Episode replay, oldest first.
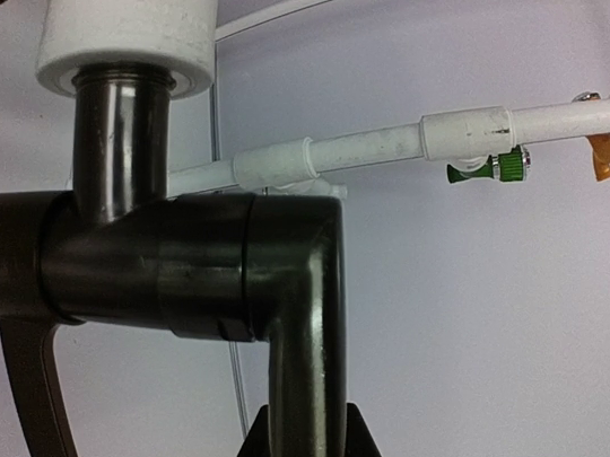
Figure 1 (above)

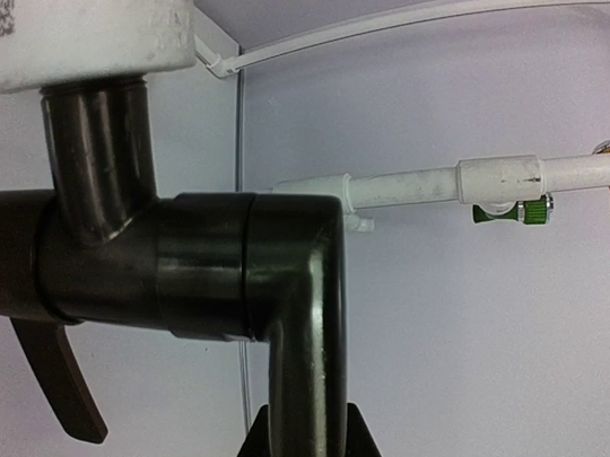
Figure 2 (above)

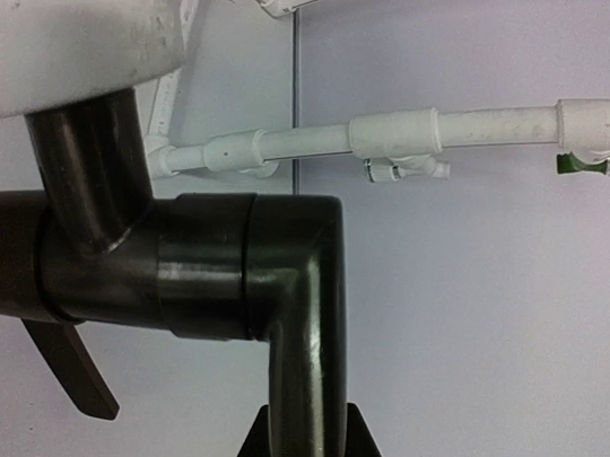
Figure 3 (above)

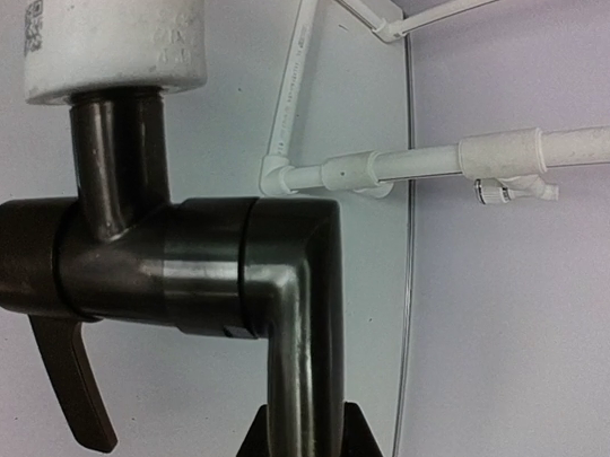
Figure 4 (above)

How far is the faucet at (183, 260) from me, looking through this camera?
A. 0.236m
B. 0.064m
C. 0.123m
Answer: B.
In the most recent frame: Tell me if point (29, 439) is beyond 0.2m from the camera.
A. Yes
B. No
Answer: A.
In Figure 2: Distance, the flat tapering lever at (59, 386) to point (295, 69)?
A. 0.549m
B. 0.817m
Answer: B.
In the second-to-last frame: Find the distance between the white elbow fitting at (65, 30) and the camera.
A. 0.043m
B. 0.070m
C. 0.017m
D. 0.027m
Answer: A.
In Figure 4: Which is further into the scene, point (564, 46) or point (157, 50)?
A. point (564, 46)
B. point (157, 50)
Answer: A.
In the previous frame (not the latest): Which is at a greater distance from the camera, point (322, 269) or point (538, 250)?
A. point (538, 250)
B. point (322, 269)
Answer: A.
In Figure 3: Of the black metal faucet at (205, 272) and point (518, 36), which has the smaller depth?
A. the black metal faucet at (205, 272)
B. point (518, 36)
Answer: A.
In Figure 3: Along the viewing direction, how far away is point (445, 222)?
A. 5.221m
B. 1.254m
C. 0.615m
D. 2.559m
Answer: C.
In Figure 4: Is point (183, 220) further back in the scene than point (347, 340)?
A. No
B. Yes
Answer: A.
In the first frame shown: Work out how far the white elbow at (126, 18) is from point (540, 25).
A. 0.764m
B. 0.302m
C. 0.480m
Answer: A.
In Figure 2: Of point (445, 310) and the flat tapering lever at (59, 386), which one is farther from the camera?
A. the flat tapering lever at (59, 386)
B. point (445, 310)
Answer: B.
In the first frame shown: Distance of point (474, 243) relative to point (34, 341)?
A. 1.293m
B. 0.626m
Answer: B.
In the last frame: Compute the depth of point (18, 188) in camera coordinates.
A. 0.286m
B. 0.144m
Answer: A.
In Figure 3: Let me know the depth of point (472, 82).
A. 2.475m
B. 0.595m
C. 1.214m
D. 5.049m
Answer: B.
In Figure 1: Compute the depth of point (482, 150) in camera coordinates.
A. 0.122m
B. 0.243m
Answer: B.
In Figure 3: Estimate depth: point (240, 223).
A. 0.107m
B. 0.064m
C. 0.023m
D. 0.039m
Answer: B.
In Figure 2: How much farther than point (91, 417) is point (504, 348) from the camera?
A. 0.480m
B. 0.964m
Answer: A.
